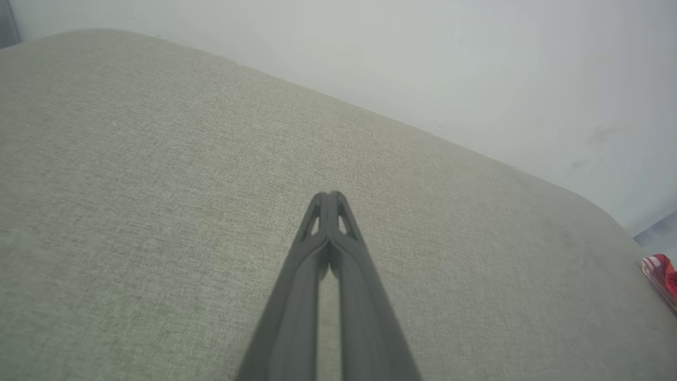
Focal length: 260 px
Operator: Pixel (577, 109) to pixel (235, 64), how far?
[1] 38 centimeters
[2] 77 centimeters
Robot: 2
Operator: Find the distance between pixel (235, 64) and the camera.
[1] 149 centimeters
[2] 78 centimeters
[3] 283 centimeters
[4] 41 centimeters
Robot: 4
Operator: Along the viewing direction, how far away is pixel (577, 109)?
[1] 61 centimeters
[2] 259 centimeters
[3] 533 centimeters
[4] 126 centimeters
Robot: 1
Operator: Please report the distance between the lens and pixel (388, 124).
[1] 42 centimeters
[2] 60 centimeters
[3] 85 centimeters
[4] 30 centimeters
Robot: 1
